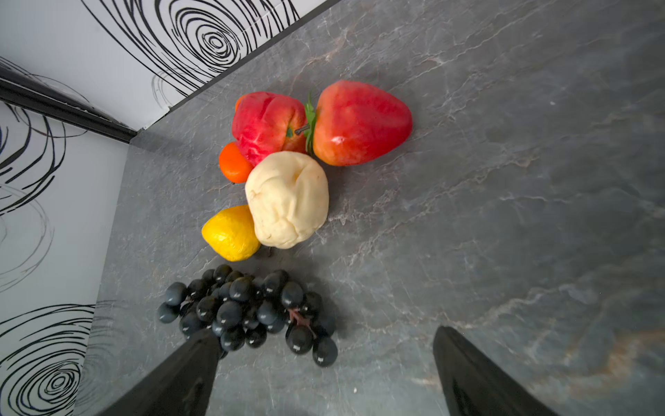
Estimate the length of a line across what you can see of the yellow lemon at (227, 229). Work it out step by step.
Physical size ≈ 4.7 cm
Endpoints: (222, 210), (237, 261)
Apparent size = √((237 - 222)² + (261 - 210)²) = 53 px
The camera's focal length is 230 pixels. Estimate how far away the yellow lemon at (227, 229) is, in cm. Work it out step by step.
Depth = focal length × physical size / apparent size = 230 × 4.7 / 53 = 20.4 cm
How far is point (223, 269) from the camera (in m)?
0.233
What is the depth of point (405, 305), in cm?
16.1
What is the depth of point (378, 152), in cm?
17.4
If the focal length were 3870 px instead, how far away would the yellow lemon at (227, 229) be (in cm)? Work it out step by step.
Depth = focal length × physical size / apparent size = 3870 × 4.7 / 53 = 343.2 cm
